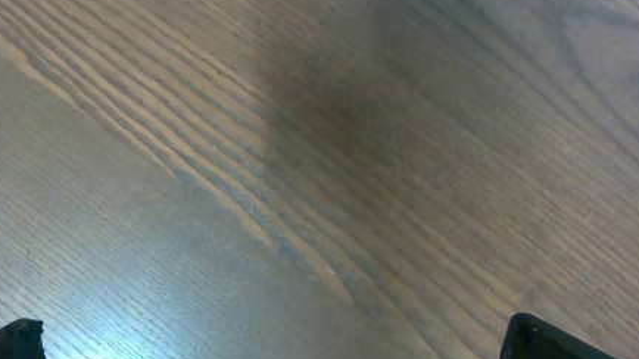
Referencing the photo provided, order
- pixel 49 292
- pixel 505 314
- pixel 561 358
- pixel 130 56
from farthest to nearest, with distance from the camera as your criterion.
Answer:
pixel 505 314, pixel 130 56, pixel 49 292, pixel 561 358

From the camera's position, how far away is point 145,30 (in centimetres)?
30.4

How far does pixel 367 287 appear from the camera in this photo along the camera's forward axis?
0.311 meters

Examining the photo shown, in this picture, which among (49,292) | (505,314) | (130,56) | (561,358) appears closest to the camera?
(561,358)

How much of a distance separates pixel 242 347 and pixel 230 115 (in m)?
0.147

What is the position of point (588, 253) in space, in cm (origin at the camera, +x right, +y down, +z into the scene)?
(17.9, 5.0, 34.3)

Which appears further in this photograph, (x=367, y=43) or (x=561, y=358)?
(x=367, y=43)

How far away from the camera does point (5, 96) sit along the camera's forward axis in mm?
281

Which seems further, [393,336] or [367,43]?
[367,43]

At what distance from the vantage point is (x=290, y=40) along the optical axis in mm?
321

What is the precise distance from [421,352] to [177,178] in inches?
7.49

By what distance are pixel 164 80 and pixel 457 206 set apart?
21.0 centimetres

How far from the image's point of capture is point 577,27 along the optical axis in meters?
0.362

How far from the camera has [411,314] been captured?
31.5cm

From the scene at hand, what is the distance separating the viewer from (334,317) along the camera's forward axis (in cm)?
30.5

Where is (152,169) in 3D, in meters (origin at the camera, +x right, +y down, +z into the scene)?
(-0.106, -0.006, 0.294)

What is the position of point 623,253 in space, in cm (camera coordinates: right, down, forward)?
(20.4, 5.0, 34.7)

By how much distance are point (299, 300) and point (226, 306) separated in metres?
0.046

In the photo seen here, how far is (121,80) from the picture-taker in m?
0.297

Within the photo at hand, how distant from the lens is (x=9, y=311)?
10.55 inches

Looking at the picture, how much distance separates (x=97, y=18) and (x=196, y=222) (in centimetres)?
15.0

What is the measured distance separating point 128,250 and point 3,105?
12.3 centimetres
